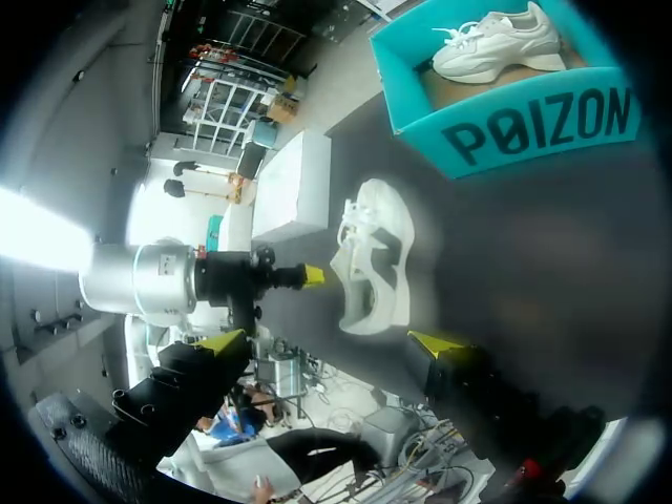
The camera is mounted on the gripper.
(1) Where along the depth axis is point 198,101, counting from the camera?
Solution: around 293.1 cm
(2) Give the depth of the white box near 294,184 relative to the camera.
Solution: around 56.9 cm
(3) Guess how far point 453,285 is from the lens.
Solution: around 30.8 cm
